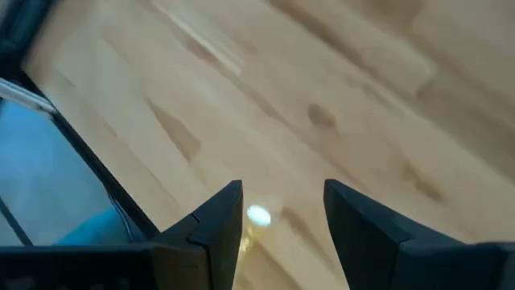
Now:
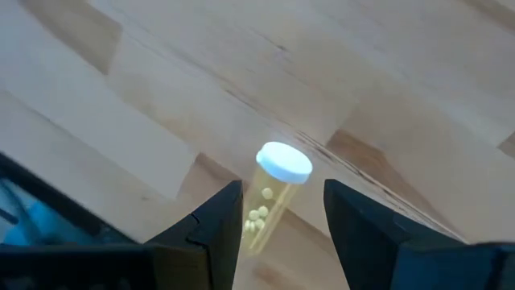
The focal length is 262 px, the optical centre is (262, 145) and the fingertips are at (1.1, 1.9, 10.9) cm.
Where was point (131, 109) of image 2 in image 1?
[196, 180]
